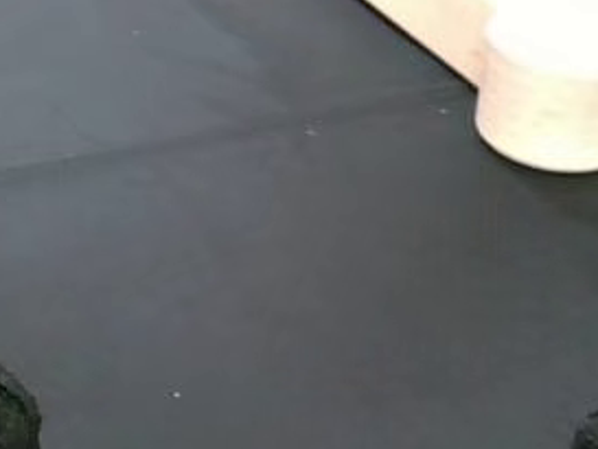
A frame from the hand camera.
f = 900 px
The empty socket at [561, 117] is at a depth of 29.8cm.
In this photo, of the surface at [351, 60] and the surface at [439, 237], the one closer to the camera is the surface at [439, 237].
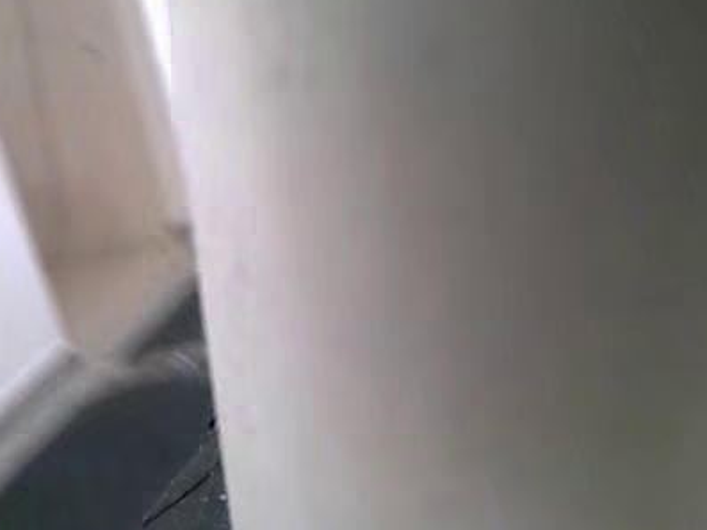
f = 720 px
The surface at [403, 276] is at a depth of 4.5cm.
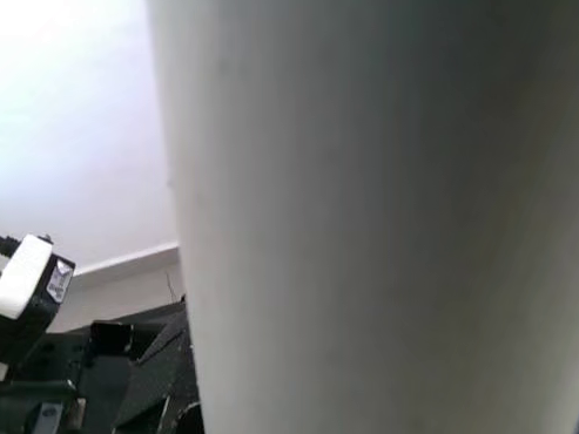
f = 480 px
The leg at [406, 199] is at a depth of 4.3cm.
